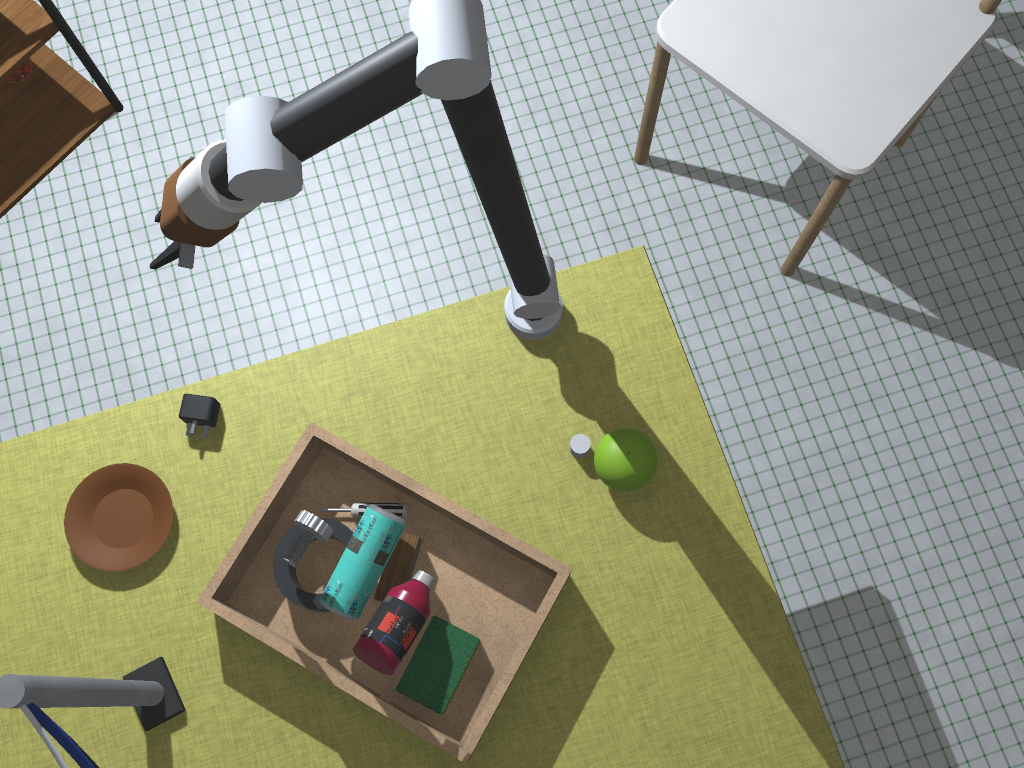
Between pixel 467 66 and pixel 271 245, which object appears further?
pixel 271 245

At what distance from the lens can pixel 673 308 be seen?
219.4cm

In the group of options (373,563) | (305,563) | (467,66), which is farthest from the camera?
(305,563)

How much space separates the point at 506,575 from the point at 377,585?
0.546ft

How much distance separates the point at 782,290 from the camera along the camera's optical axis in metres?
2.202

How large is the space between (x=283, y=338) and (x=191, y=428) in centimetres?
75.4

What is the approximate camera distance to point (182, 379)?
2166 mm

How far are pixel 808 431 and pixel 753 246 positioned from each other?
0.394 meters

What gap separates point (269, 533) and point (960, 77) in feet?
5.789

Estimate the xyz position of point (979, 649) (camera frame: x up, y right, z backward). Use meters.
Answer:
(-0.484, 0.852, -2.006)

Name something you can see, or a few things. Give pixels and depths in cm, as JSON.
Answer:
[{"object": "can", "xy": [362, 562], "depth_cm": 131.8}, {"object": "cap", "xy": [579, 445], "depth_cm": 143.7}]

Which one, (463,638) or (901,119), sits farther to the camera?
(901,119)

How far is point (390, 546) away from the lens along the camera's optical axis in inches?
52.43

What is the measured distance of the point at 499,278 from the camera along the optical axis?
221.6 cm

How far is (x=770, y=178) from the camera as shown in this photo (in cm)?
227.0

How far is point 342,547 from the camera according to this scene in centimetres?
143.0

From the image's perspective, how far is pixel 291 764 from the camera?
136.0 cm

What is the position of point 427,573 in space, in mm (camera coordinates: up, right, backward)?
(-244, -109, -1420)
